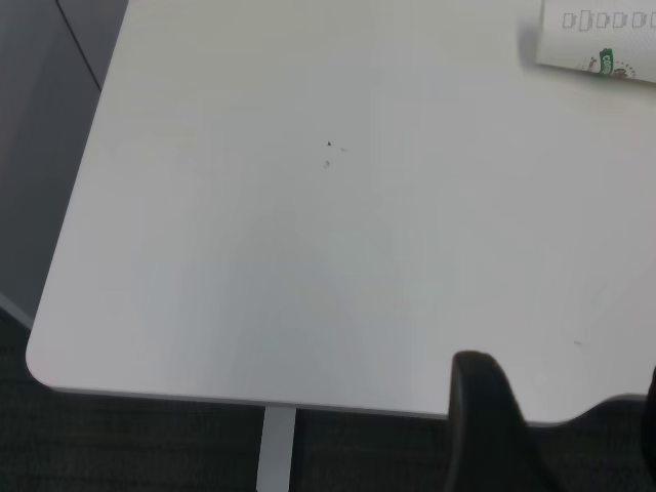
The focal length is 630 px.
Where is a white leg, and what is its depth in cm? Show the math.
Pixel: (274, 466)
Edges: (260, 448), (291, 451)
Apparent span = √((291 − 260)² + (451 − 448)²) = 31 px
Real span ≈ 6.0 cm
Distance = focal length × real span / apparent span = 630 × 6.0 / 31 = 121.9 cm
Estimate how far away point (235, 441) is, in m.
1.259
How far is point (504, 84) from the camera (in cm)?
60.3
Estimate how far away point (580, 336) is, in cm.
49.4
